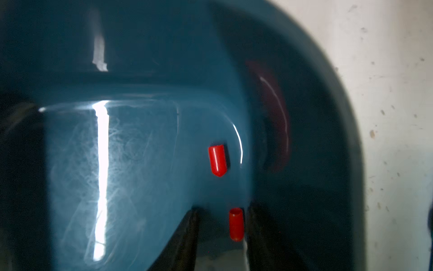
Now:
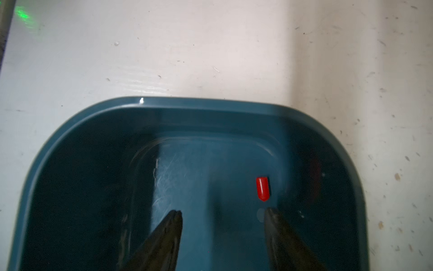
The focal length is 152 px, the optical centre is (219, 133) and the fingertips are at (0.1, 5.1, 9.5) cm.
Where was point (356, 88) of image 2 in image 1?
[335, 27]
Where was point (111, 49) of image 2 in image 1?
out of view
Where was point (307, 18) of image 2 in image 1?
out of view
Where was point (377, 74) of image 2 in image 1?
[359, 8]
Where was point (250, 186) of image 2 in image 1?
[203, 160]
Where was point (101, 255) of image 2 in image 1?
out of view
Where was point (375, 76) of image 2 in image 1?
[357, 11]
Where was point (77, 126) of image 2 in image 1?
out of view
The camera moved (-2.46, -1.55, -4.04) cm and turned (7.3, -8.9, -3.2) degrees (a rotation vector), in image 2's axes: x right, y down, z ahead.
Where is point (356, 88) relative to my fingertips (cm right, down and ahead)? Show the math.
Match in image 1: (335, 27)
Lens distortion: small
Without the rotation = (335, 27) rotated by (-7.3, 8.9, 3.2) degrees = (372, 49)
Disparity in y = 49 − 88 = -39 px
Pixels from centre = 49 − 133 = -84 px
Depth = (focal length × move down − pixels from centre × move ahead) ÷ disparity = (152 × (-1.55) − (-84) × (-4.04)) ÷ (-39) = (-235.6 − 339.36) ÷ (-39) = -574.96 ÷ (-39) = 14.7 cm
Right of the camera ≈ 13.3 cm
Down from the camera ≈ -4.0 cm
Offset = (right, down, depth) − fingertips = (13.3, -4.0, 14.7) − (0.1, 5.1, 9.5) = (13.2, -9.1, 5.2) cm
Between the fingers? no
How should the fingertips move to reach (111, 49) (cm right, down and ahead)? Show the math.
Match in image 1: out of view, so can't triangulate
Depth by eye ≈ 14.1 cm
Right of the camera ≈ -10.1 cm
Down from the camera ≈ -7.3 cm
Offset = (right, down, depth) − fingertips = (-10.1, -7.3, 14.1) − (0.1, 5.1, 9.5) = (-10.2, -12.4, 4.6) cm
Between the fingers? no
